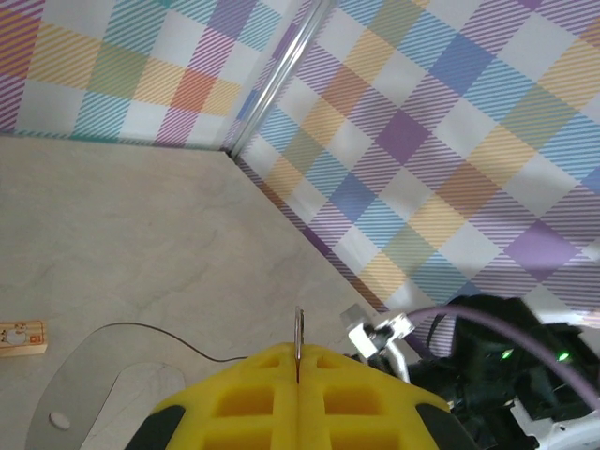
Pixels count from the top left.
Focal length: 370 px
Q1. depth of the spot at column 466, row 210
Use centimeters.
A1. 75.0 cm

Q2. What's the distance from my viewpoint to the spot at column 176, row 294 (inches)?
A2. 19.6 in

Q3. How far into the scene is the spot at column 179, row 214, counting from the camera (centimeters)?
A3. 63.7 cm

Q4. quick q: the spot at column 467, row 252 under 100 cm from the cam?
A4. Yes

